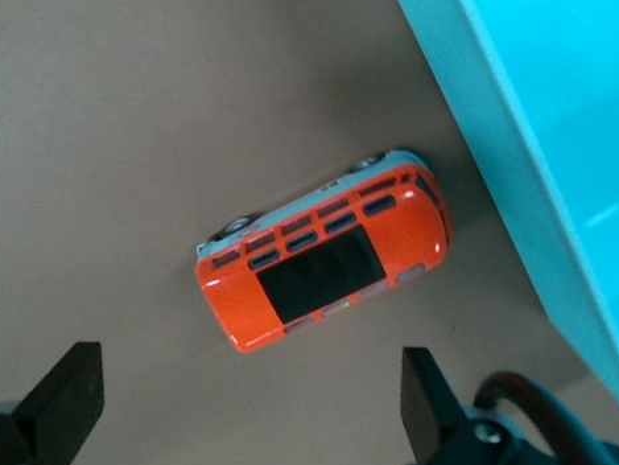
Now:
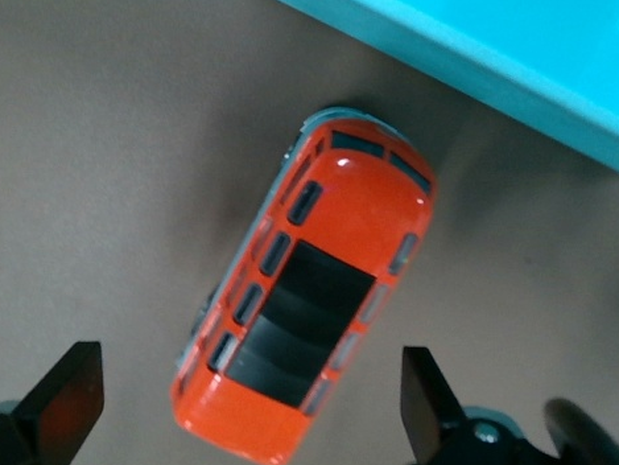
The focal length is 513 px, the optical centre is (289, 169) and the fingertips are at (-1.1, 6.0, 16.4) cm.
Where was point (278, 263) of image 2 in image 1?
[338, 229]
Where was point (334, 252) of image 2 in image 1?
[375, 245]
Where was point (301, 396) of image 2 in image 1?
[293, 317]
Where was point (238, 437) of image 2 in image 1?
[233, 315]
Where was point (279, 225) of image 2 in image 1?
[352, 207]
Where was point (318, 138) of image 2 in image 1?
[405, 171]
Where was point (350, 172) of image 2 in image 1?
[415, 204]
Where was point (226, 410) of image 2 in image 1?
[240, 293]
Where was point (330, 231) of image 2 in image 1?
[382, 231]
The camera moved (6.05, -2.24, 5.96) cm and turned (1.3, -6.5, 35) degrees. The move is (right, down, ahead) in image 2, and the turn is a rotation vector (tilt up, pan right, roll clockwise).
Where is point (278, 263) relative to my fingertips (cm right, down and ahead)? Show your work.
Same point in image 1: (338, 229)
Lens distortion: small
Without the rotation = (338, 229) rotated by (-1.3, 6.5, -35) degrees = (424, 184)
Parallax in x = 424 − 278 = 146 px
Pixels from centre = 424 − 289 = 135 px
Depth = (focal length × move right − pixels from centre × move ahead) ÷ parallax = (513 × 6.05 − 135 × 5.96) ÷ 146 = (3103.65 − 804.6) ÷ 146 = 2299.05 ÷ 146 = 15.7 cm
Right of the camera = (x − centre x) × depth ÷ focal length = (278 − 289) × 15.7 ÷ 513 = -0.3 cm
Down from the camera = (y − centre y) × depth ÷ focal length = (263 − 169) × 15.7 ÷ 513 = 2.9 cm
Offset = (right, down, depth) − fingertips = (-0.3, 2.9, 15.7) − (-1.1, 6.0, 16.4) = (0.8, -3.1, -0.7) cm
Between the fingers? no
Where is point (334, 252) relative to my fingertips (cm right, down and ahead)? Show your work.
Same point in image 1: (375, 245)
Lens distortion: small
Without the rotation = (375, 245) rotated by (-1.3, 6.5, -35) degrees = (466, 176)
Parallax in x = 466 − 334 = 132 px
Pixels from centre = 466 − 289 = 177 px
Depth = (focal length × move right − pixels from centre × move ahead) ÷ parallax = (513 × 6.05 − 177 × 5.96) ÷ 132 = (3103.65 − 1054.92) ÷ 132 = 2048.73 ÷ 132 = 15.5 cm
Right of the camera = (x − centre x) × depth ÷ focal length = (334 − 289) × 15.5 ÷ 513 = 1.4 cm
Down from the camera = (y − centre y) × depth ÷ focal length = (252 − 169) × 15.5 ÷ 513 = 2.5 cm
Offset = (right, down, depth) − fingertips = (1.4, 2.5, 15.5) − (-1.1, 6.0, 16.4) = (2.5, -3.5, -0.9) cm
Between the fingers? no
